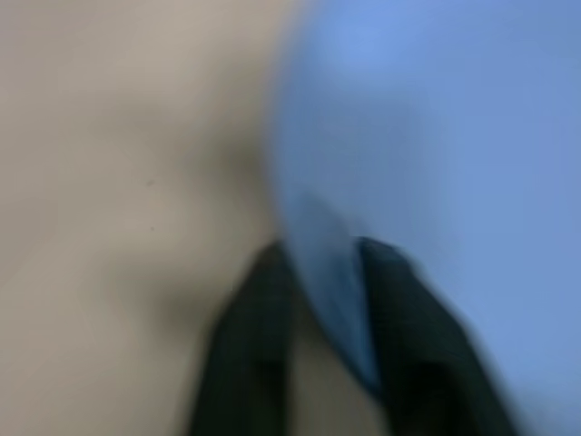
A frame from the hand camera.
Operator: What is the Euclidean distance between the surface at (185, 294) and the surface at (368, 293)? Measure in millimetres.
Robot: approximately 51 mm
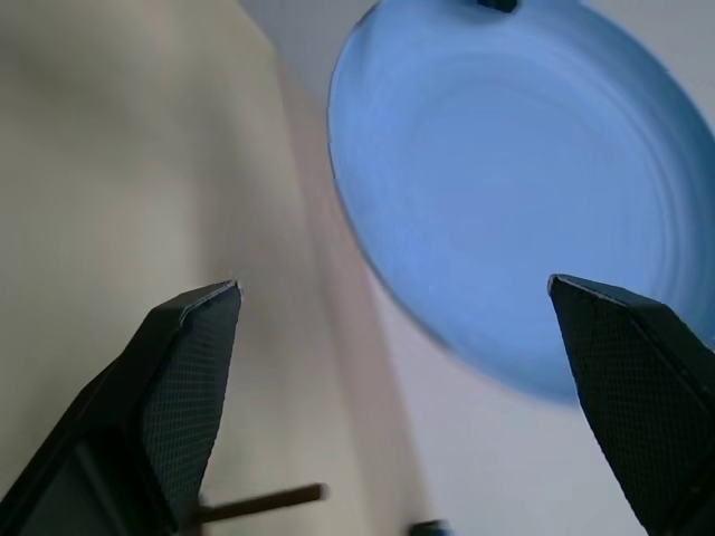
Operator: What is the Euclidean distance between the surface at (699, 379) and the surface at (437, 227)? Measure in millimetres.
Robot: approximately 130 mm
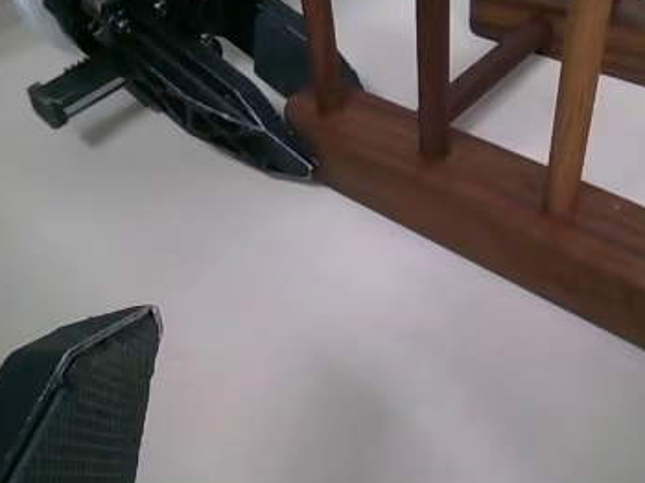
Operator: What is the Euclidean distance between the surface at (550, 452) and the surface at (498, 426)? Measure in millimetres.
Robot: approximately 12 mm
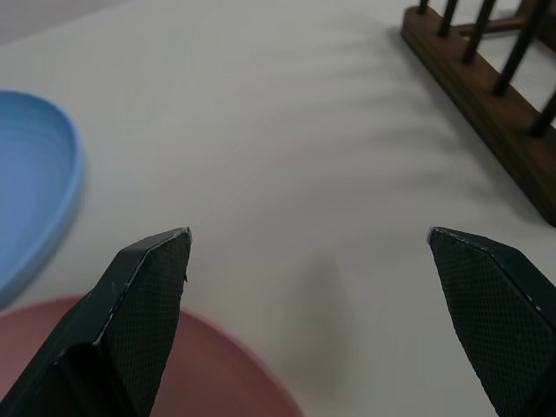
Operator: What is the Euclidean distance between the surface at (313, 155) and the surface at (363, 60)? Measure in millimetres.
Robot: approximately 113 mm
